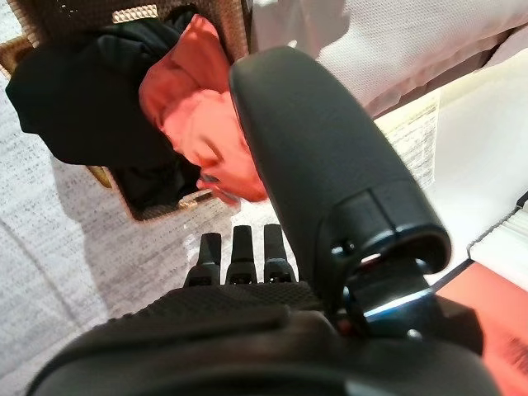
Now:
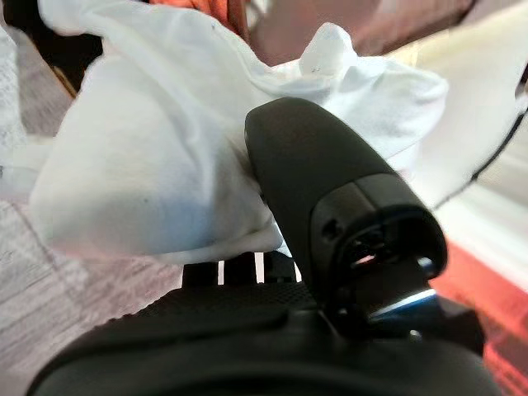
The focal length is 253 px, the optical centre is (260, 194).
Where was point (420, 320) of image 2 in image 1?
on the gripper
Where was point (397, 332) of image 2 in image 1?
on the gripper
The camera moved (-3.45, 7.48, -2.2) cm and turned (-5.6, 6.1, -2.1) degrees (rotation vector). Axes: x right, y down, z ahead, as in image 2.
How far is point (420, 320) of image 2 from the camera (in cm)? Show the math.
Same point in image 1: it moves with the camera, so can't triangulate
Depth ≈ 5.2 cm
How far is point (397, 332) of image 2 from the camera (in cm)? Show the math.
Same point in image 1: it moves with the camera, so can't triangulate
Depth ≈ 5.2 cm
